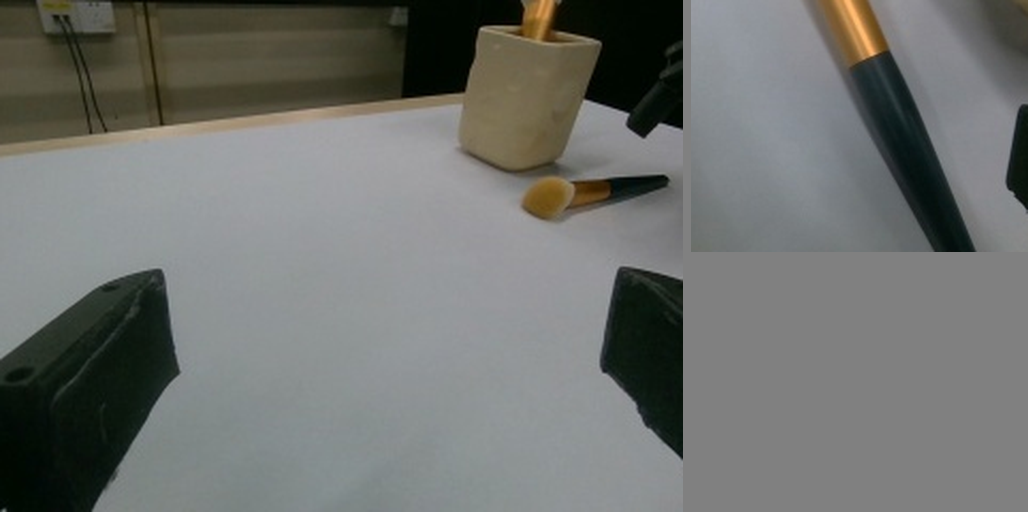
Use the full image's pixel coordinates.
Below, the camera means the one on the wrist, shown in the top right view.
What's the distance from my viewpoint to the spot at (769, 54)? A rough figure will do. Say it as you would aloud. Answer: Fourteen centimetres.
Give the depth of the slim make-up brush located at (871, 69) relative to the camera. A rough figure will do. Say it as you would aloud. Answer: Thirteen centimetres.
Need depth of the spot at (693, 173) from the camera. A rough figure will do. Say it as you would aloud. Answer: Fourteen centimetres.
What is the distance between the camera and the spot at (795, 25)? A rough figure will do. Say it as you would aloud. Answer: Fifteen centimetres.
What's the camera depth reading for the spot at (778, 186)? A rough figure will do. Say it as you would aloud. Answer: Fourteen centimetres.
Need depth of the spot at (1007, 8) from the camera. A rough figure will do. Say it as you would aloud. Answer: Sixteen centimetres.
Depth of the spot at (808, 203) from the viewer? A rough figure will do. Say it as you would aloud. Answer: Fourteen centimetres.
